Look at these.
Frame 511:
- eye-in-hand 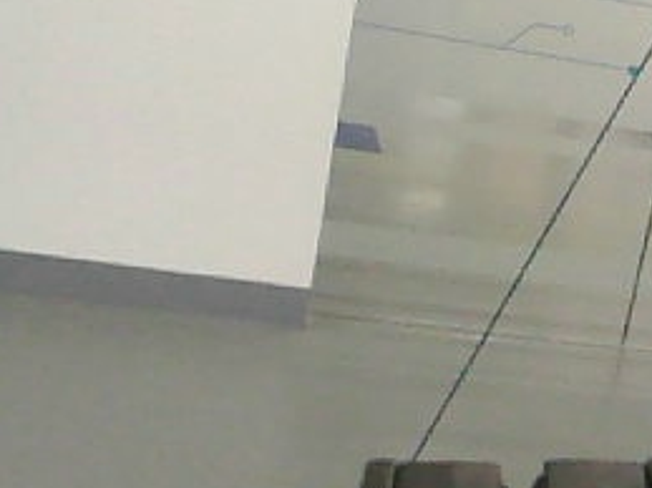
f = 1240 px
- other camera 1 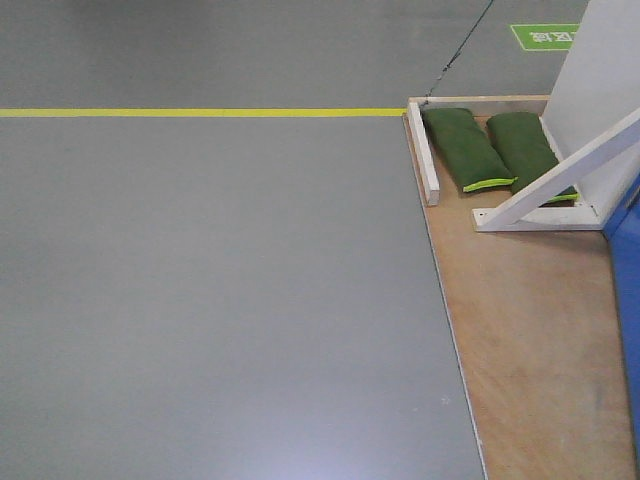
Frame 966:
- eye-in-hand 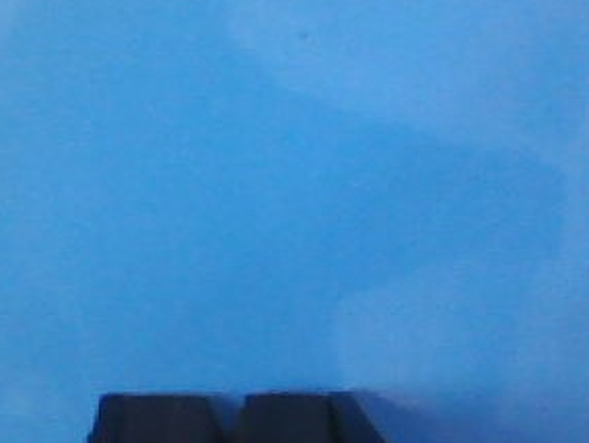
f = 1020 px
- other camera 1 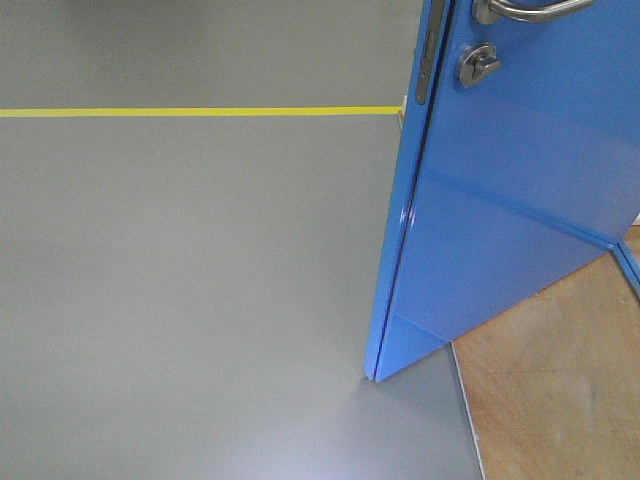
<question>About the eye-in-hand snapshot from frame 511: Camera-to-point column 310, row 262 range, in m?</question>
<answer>The depth is 3.26 metres.</answer>
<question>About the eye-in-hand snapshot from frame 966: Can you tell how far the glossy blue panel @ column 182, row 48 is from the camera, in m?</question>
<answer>Estimated at 0.11 metres.</answer>
